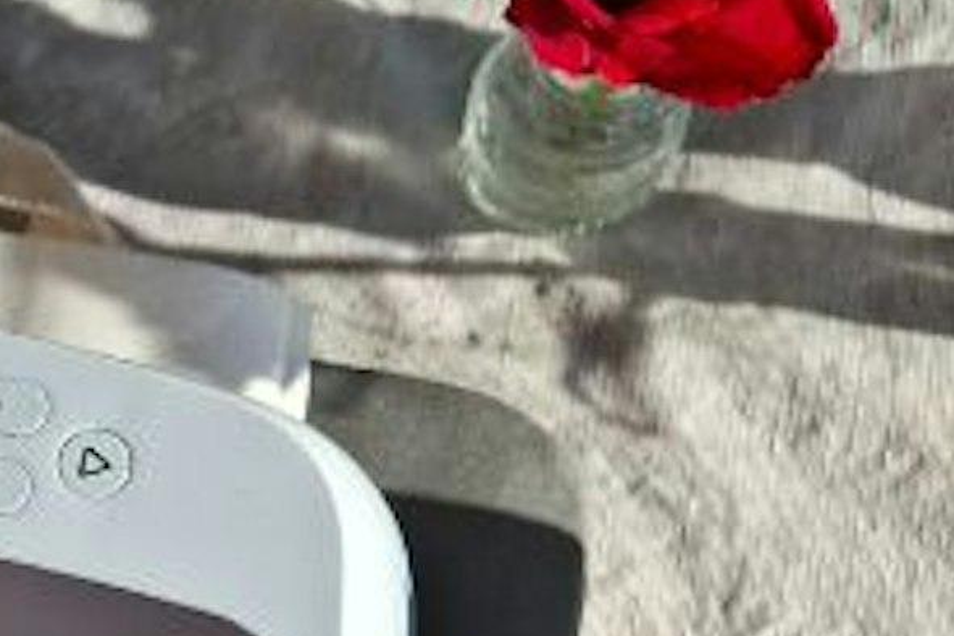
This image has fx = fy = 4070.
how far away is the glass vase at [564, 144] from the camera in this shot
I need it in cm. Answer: 95.5 cm
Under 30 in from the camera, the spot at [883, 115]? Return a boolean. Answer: False
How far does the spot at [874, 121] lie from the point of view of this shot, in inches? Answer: 39.2 in
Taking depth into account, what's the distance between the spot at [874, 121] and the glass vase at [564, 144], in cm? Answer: 9.3 cm
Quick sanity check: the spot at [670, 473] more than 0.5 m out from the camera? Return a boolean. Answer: True
